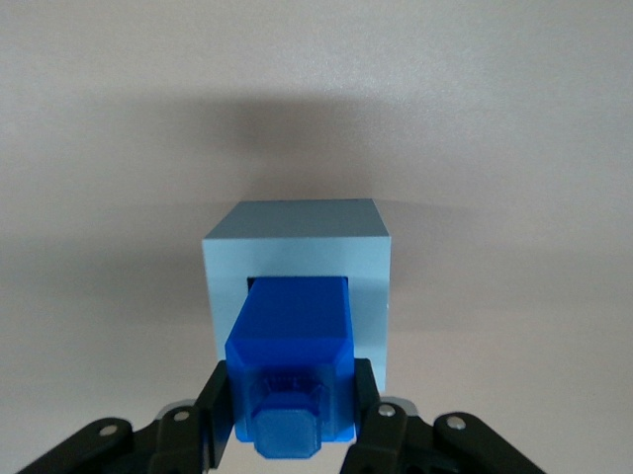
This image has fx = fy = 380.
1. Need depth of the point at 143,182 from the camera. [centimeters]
25.5 cm
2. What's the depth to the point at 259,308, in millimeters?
160 mm
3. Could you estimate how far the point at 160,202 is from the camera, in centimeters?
25.9 cm
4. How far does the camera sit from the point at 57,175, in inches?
10.0 in
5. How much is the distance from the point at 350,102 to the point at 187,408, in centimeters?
19.3 cm
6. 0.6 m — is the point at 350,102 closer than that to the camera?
Yes
